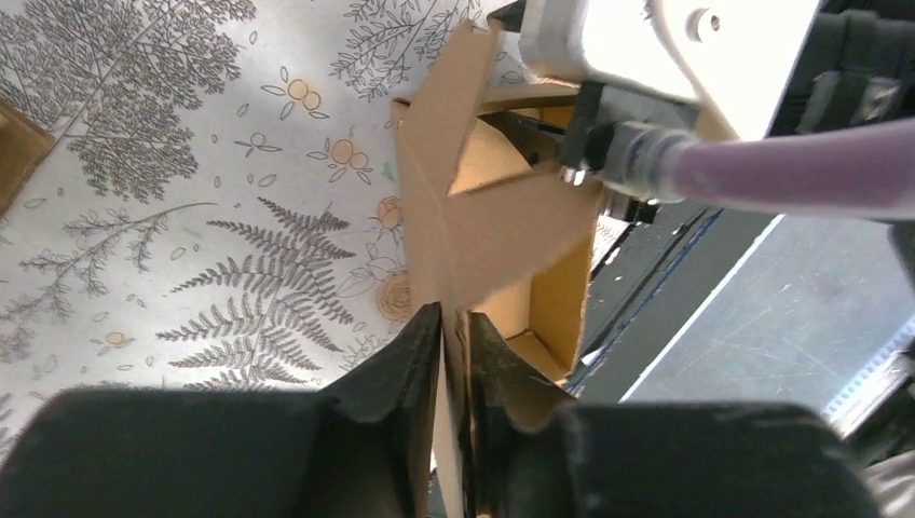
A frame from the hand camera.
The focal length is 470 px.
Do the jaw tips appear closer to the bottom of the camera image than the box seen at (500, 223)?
Yes.
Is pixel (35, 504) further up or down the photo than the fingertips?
Down.
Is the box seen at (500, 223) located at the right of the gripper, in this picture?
Yes.
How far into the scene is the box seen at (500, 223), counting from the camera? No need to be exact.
5 in.
